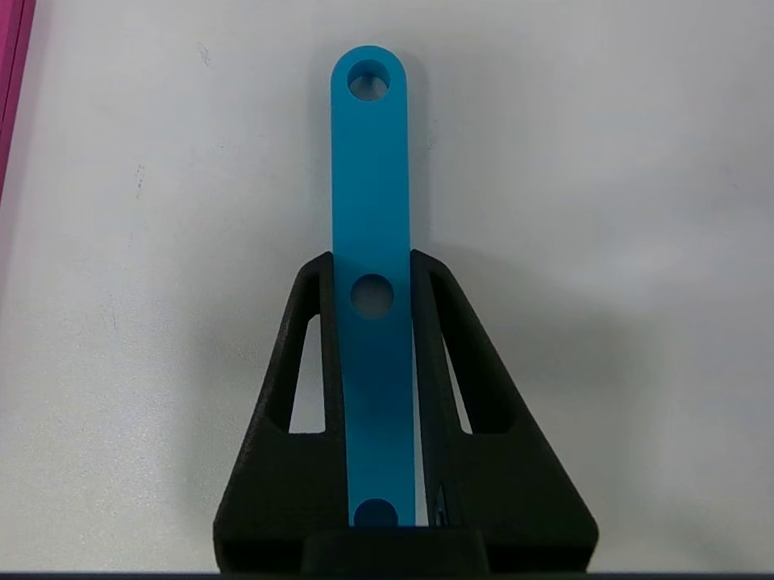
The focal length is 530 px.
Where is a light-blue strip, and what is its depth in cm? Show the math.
Location: (369, 178)
Opposite edges: (366, 46), (378, 498)
Apparent span = √((378 - 366)² + (498 - 46)²) = 452 px
Real span ≈ 10.1 cm
Depth = focal length · real span / apparent span = 530 · 10.1 / 452 = 11.8 cm
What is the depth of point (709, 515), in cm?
11.8
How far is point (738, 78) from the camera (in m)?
0.12
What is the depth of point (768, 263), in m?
0.12
